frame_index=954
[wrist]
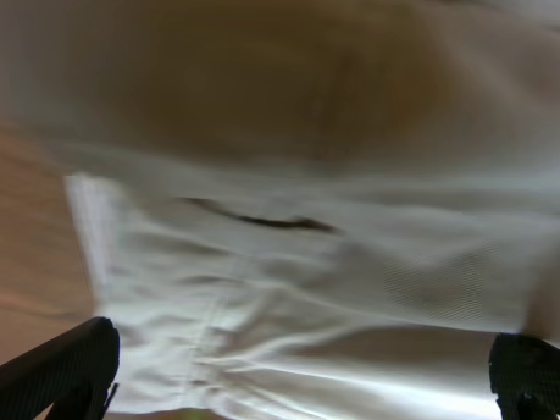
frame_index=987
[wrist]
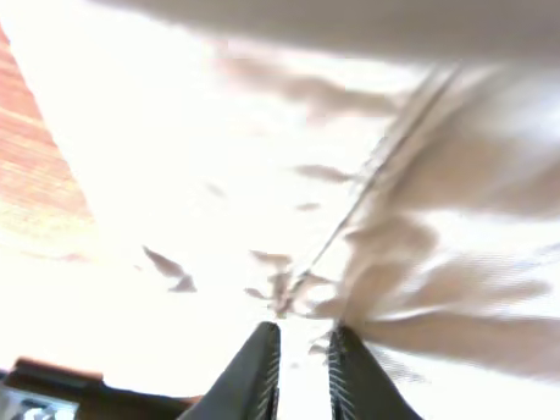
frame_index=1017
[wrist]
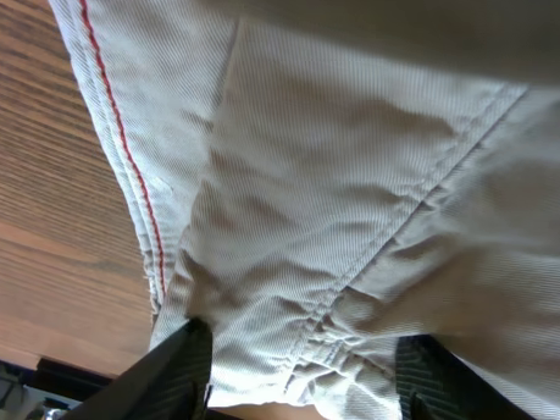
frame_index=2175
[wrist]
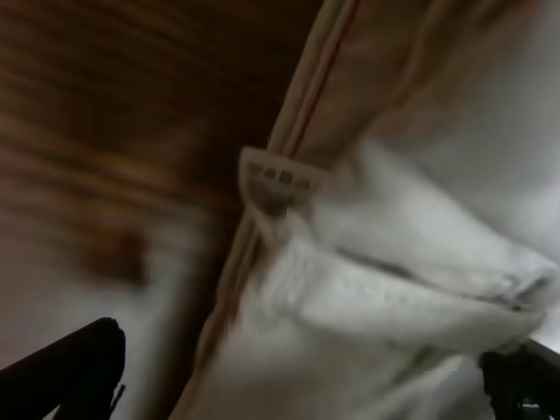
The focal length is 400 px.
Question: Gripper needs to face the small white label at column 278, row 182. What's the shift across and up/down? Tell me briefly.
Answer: Approximately 0.6 cm to the left and 3.2 cm up.

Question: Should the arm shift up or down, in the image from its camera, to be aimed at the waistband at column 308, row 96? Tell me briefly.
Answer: Up from the camera's view.

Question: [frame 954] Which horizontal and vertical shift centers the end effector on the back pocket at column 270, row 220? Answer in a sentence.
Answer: Move 1.3 cm to the left and 0.3 cm up to align with the back pocket at column 270, row 220.

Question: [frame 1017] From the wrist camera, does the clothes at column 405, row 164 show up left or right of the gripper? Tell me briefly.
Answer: I'd say right.

